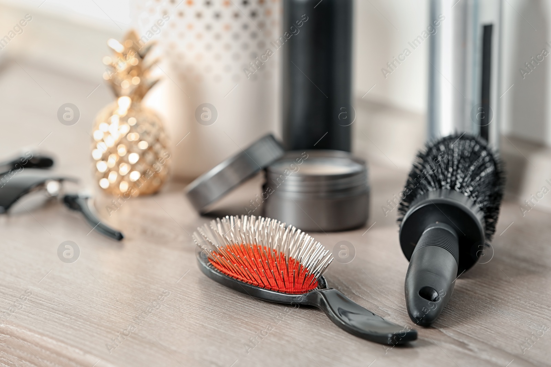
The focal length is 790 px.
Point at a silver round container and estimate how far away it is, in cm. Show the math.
Position in the image: (317, 190)
Edge pixels: (263, 187), (368, 193)
Size in pixels = √((368 - 263)² + (193 - 187)²) = 105 px
Real size ≈ 7.5 cm
Depth = focal length · real size / size in pixels = 790 · 7.5 / 105 = 56.4 cm
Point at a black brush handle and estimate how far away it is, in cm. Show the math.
Position in the image: (432, 273)
Edge pixels: (420, 324), (443, 223)
Size in pixels = √((443 - 420)² + (324 - 223)²) = 104 px
Real size ≈ 5.6 cm
Depth = focal length · real size / size in pixels = 790 · 5.6 / 104 = 42.5 cm
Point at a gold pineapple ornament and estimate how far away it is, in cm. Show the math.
Position in the image: (130, 126)
Edge pixels: (128, 32), (130, 196)
Size in pixels = √((130 - 128)² + (196 - 32)²) = 164 px
Real size ≈ 13.4 cm
Depth = focal length · real size / size in pixels = 790 · 13.4 / 164 = 64.5 cm
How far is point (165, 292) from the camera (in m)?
0.474
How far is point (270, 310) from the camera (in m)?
0.453
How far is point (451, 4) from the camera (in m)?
0.604
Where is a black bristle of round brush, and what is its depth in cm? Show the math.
Position in the image: (458, 174)
Edge pixels: (413, 164), (503, 185)
Size in pixels = √((503 - 413)² + (185 - 164)²) = 92 px
Real size ≈ 6.1 cm
Depth = focal length · real size / size in pixels = 790 · 6.1 / 92 = 52.4 cm
